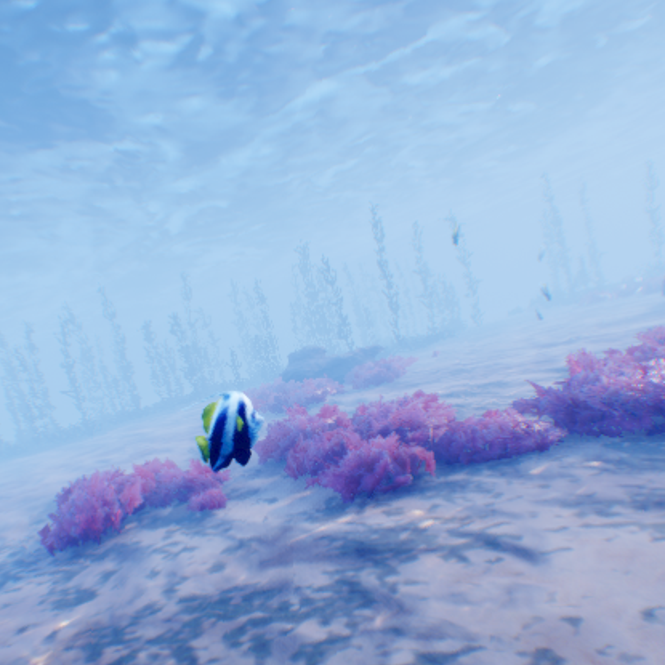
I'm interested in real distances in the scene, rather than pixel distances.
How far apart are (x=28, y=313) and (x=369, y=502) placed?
2324 inches

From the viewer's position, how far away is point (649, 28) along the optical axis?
2964 centimetres

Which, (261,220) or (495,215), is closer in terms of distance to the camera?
(261,220)

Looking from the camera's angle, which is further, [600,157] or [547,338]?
[600,157]

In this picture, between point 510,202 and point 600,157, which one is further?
point 510,202

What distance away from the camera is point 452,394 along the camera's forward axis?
34.9ft

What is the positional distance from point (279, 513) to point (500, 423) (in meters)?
2.72

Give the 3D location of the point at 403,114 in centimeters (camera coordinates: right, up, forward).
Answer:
(368, 1172, 3087)

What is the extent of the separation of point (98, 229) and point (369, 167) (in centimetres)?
1919

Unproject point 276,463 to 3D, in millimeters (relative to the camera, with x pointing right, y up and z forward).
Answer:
(-923, -2152, 8004)

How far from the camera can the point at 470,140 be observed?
1544 inches

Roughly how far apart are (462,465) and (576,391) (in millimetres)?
1497

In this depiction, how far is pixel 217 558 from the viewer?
177 inches

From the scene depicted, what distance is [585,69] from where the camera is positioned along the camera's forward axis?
3260cm

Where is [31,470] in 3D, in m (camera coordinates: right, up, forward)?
(-10.20, -4.67, 15.98)

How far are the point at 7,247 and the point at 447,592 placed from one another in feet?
122

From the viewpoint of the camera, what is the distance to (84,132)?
22.1 meters

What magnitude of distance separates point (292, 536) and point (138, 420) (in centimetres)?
2616

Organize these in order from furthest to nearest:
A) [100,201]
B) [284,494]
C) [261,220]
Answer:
[261,220]
[100,201]
[284,494]

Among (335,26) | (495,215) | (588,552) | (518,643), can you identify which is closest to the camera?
(518,643)

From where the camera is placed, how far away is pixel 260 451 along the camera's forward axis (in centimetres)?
804

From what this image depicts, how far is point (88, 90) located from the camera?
19.5m

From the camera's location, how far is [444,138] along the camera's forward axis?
3717 cm
